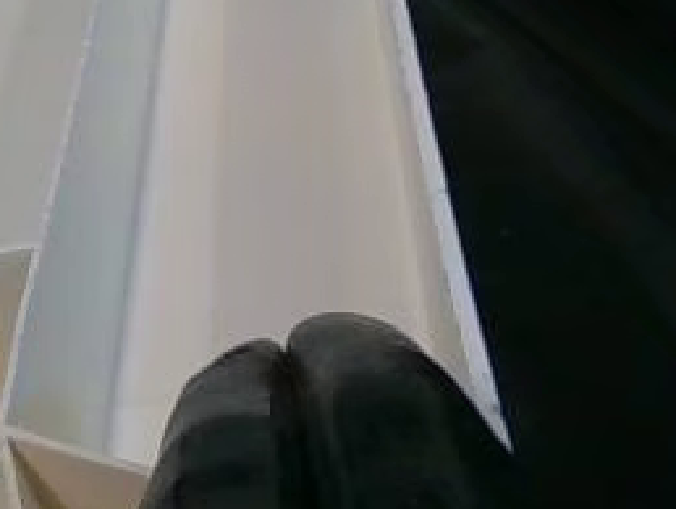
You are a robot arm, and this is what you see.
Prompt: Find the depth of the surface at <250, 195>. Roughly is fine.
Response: 183mm

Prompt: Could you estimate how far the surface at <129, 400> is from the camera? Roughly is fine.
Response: 148mm

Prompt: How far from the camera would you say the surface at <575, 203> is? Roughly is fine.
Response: 205mm

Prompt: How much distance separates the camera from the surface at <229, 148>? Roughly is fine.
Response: 194mm

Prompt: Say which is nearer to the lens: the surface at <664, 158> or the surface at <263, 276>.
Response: The surface at <263, 276>

